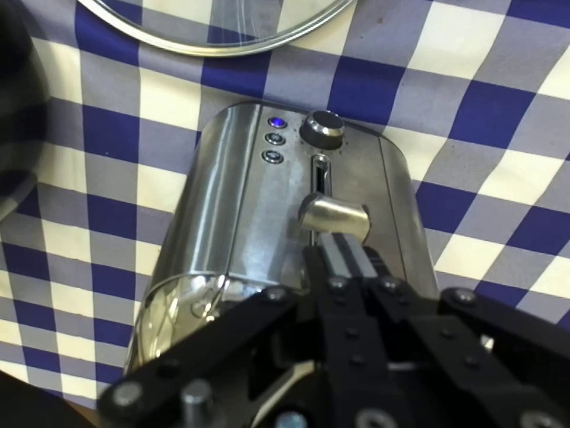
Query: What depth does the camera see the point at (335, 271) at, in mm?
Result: approximately 140 millimetres
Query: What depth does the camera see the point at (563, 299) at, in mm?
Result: approximately 403 millimetres
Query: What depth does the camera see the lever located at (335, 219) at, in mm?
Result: approximately 201 millimetres
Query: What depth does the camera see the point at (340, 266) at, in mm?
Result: approximately 144 millimetres
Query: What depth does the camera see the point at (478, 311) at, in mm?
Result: approximately 119 millimetres
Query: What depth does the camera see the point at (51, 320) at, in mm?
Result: approximately 469 millimetres
